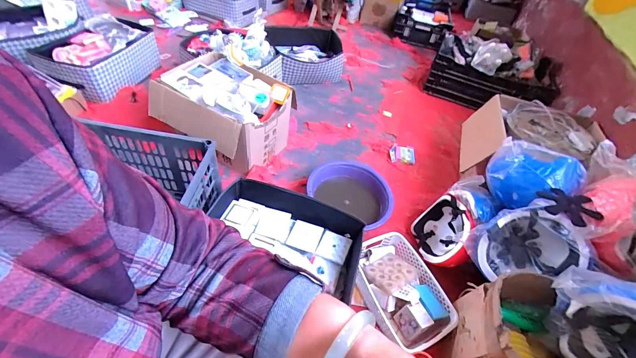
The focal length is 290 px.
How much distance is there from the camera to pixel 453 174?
49.34 inches

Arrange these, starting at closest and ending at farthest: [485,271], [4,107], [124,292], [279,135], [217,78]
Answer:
[4,107]
[124,292]
[485,271]
[217,78]
[279,135]

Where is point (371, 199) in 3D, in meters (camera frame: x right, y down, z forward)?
(0.204, 0.080, 1.102)

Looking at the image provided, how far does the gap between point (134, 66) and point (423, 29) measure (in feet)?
5.975

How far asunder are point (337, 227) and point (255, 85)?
2.000 ft

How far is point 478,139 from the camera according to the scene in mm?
1100

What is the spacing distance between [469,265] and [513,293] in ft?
0.512

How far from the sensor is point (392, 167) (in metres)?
1.254

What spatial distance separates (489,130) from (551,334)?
685 mm

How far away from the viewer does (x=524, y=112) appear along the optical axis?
110.7cm

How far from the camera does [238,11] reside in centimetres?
214.4

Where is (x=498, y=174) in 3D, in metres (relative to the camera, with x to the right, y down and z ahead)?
(0.514, -0.014, 0.821)

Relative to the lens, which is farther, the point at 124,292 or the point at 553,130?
the point at 553,130

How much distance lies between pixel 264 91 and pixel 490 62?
1.161m

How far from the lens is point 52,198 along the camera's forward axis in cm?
16.1

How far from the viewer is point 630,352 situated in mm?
585

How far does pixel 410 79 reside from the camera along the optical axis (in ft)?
5.959

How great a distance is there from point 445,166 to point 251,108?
87.9 centimetres

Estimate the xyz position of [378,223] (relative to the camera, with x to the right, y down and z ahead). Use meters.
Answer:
(0.193, 0.141, 0.921)

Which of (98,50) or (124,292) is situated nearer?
(124,292)

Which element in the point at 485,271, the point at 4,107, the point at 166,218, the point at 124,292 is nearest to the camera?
the point at 4,107

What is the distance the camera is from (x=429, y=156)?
1.347 metres

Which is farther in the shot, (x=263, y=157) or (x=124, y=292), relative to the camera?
(x=263, y=157)
